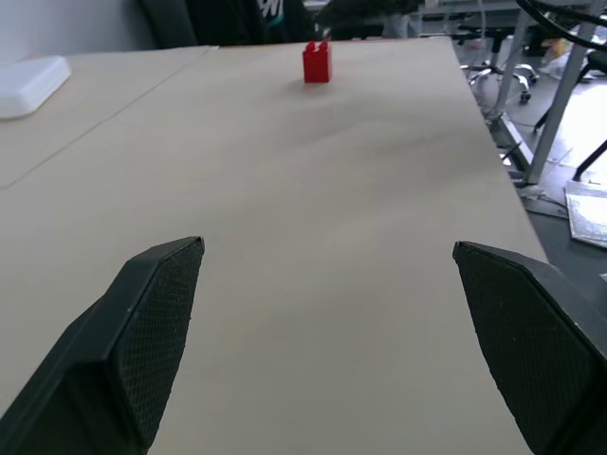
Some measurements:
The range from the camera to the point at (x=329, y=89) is 45.8 centimeters.
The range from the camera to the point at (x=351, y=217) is 24.6 centimeters.
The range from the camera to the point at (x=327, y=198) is 26.8 centimeters.
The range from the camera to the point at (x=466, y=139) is 32.0 centimeters.
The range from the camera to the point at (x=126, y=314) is 6.2 centimeters.
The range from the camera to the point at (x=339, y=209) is 25.5 centimeters.
